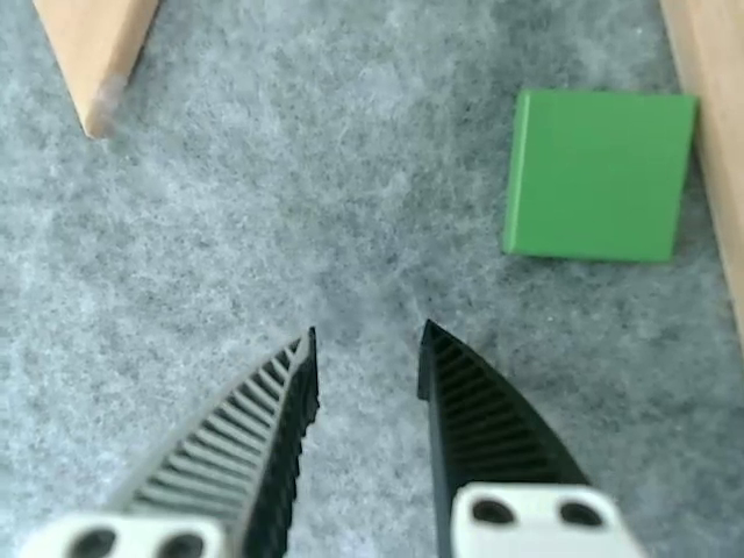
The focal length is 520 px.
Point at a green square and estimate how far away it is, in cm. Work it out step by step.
Position in the image: (598, 157)
Edge pixels: (511, 169), (684, 180)
Span in the image = √((684 - 511)² + (180 - 169)²) = 173 px
Real span ≈ 3.6 cm
Depth = focal length · real span / span in the image = 520 · 3.6 / 173 = 10.8 cm
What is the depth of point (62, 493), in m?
0.156
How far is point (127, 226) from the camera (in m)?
0.138
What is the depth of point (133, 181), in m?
0.136
